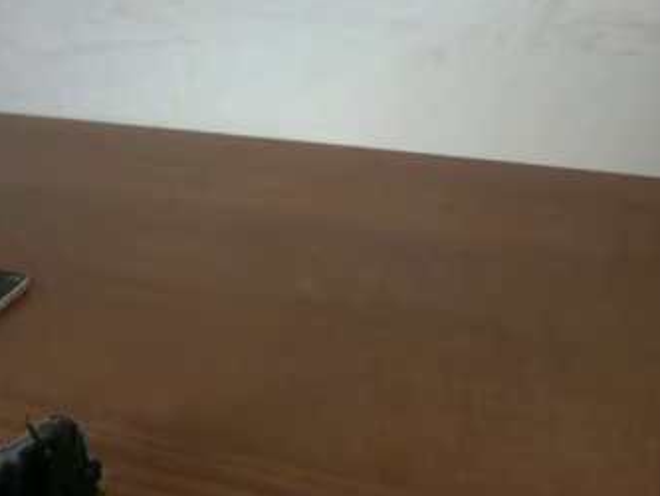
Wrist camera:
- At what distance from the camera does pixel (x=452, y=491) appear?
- That's 29.6 cm.
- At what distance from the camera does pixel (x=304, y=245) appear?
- That's 49.2 cm.
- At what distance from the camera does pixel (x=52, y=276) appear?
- That's 46.5 cm.
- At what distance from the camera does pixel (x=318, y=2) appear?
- That's 58.8 cm.
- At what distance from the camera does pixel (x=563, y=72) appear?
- That's 55.4 cm.
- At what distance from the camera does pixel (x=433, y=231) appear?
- That's 50.4 cm.
